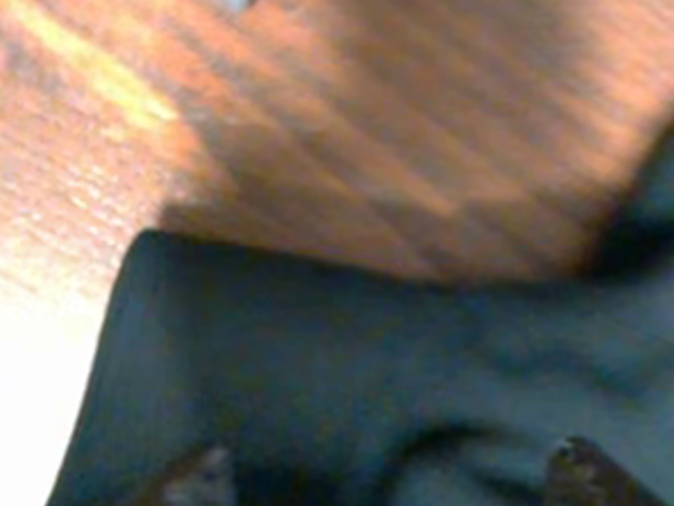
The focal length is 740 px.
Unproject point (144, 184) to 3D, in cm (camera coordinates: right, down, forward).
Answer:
(-4.5, -1.6, 17.8)

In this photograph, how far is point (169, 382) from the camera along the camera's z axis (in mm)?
181

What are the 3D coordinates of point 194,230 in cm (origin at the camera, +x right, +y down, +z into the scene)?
(-3.4, -0.6, 18.1)

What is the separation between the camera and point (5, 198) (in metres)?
0.172

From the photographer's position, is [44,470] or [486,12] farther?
[486,12]

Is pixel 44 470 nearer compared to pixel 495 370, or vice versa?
pixel 44 470

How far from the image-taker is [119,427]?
178 mm

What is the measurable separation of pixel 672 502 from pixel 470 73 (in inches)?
5.55

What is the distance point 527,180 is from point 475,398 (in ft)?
0.199

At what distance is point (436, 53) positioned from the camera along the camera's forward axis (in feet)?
0.636

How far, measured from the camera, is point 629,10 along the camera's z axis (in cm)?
20.6

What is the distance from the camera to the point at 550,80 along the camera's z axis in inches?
7.90

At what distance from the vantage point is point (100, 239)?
0.579 feet

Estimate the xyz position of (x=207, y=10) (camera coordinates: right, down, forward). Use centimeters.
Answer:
(-3.1, -6.0, 18.1)

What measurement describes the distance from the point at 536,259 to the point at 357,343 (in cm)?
5.5

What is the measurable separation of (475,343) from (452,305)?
0.041ft

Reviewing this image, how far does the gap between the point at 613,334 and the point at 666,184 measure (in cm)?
4.7

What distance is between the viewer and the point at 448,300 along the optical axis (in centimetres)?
19.4

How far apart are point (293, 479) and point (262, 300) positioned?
4.6 centimetres

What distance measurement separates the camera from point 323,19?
187mm
